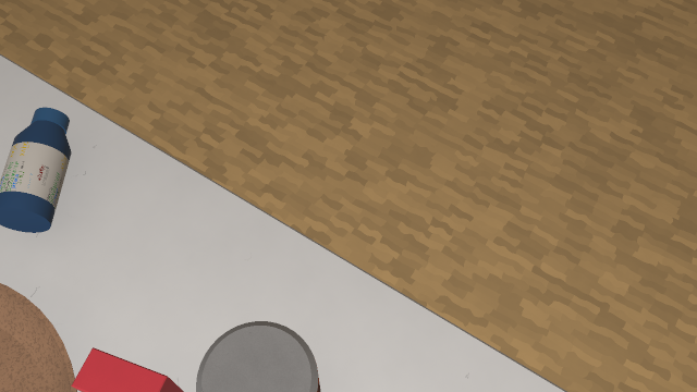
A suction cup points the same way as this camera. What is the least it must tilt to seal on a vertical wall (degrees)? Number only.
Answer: 61
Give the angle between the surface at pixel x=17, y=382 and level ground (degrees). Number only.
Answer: 0
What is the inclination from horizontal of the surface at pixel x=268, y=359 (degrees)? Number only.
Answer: 0
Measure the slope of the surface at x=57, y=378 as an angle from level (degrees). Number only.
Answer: 37
